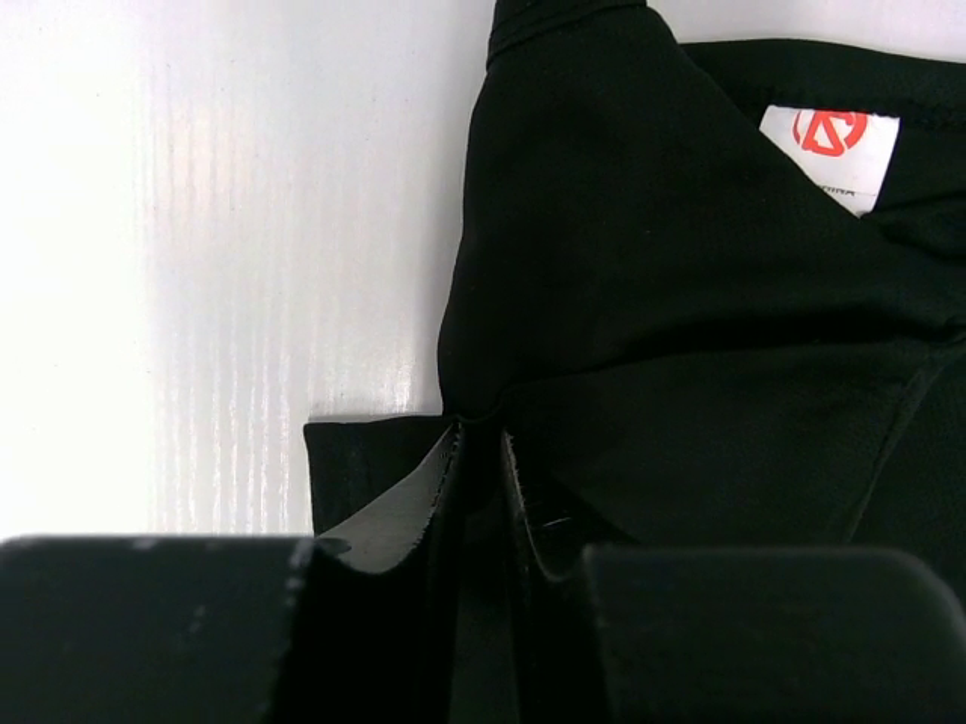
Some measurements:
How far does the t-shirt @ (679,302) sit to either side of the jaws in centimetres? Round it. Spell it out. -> four centimetres right
